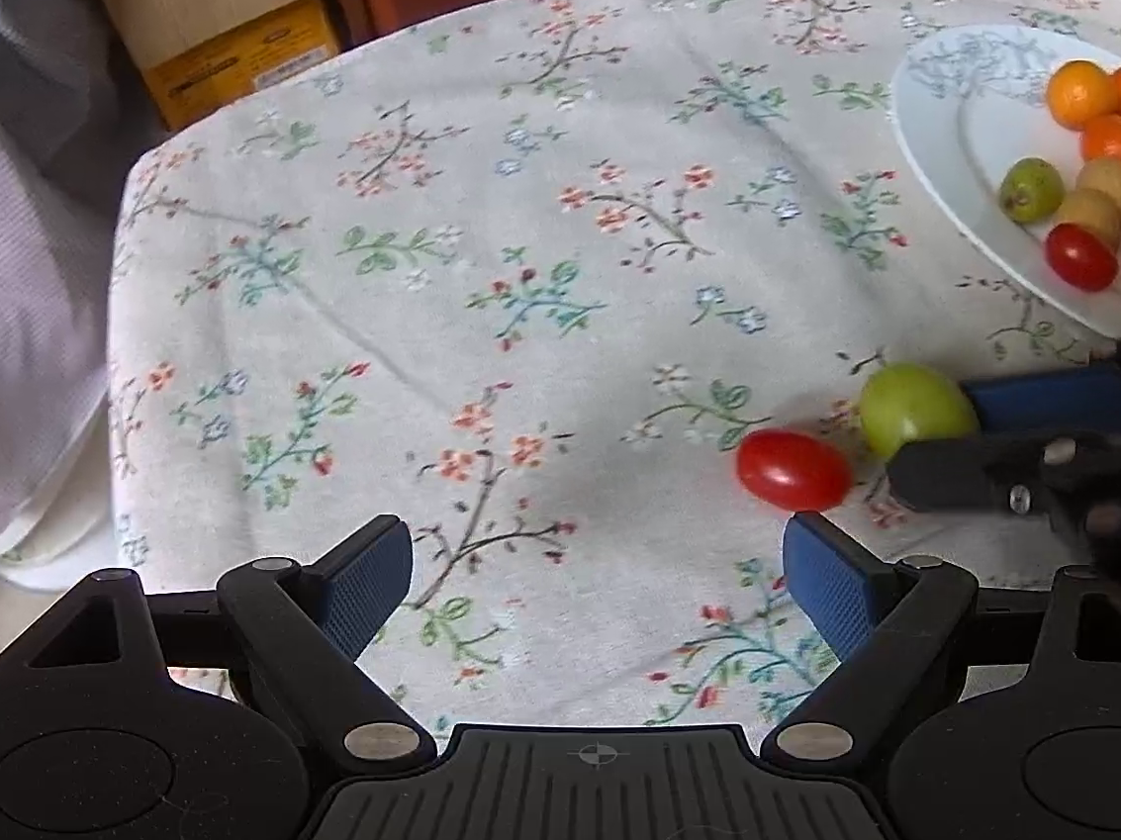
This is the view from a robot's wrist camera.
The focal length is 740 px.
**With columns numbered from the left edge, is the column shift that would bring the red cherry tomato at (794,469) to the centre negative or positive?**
Negative.

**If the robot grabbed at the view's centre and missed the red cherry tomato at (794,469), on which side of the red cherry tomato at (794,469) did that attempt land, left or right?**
Left.

